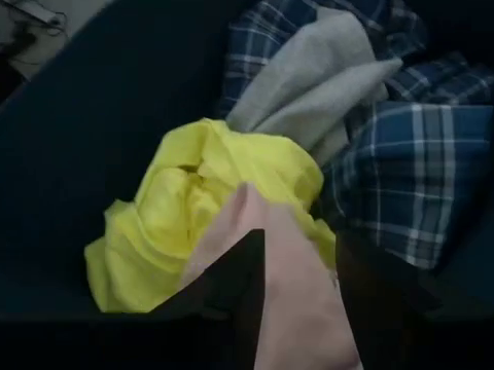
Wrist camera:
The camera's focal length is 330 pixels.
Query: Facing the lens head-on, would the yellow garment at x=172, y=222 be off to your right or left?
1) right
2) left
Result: 1)
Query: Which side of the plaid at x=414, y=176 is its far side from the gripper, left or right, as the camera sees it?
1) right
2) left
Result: 1)
